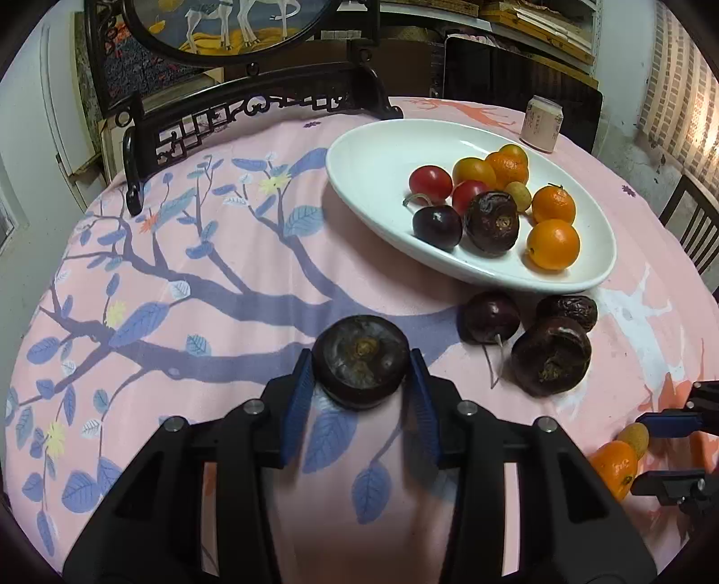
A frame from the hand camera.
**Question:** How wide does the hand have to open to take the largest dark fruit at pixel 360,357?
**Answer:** Approximately 4.1 cm.

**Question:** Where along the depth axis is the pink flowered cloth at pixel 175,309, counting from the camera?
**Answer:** Around 14.7 cm.

